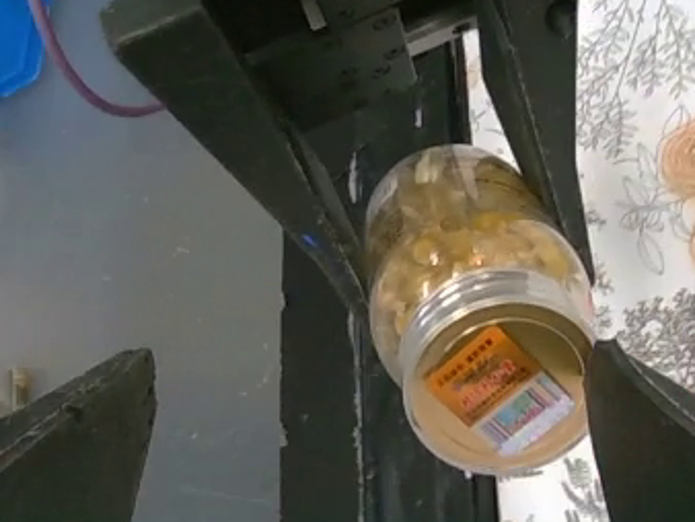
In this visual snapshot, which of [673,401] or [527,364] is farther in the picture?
[527,364]

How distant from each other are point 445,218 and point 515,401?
49mm

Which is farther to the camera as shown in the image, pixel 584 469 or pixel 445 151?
pixel 584 469

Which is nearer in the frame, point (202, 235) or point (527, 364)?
point (527, 364)

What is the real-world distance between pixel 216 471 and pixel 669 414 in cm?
40.5

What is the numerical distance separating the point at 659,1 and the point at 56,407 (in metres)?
0.36

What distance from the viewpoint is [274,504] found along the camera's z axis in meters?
0.45

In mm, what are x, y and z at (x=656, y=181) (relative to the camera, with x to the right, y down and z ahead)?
(140, -36, 360)

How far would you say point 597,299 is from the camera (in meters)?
0.36

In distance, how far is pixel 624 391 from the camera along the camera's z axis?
0.13 meters

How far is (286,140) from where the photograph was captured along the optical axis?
0.19 metres

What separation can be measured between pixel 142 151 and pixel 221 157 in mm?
444

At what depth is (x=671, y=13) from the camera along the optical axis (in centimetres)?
37.7

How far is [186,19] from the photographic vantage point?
0.16 m

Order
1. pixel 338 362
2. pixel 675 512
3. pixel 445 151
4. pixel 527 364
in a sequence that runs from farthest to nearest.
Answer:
1. pixel 338 362
2. pixel 445 151
3. pixel 527 364
4. pixel 675 512

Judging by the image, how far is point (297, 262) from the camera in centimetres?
48.3

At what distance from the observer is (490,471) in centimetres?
15.9

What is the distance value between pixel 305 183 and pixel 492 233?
0.05m

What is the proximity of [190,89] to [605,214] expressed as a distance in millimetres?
250

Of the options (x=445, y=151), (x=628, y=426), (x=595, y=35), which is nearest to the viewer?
(x=628, y=426)

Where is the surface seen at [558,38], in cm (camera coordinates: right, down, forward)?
(4.9, -5.1, 18.4)

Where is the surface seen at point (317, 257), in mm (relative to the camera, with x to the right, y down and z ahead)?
(-7, -1, 208)

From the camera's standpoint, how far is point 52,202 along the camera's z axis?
2.207 ft
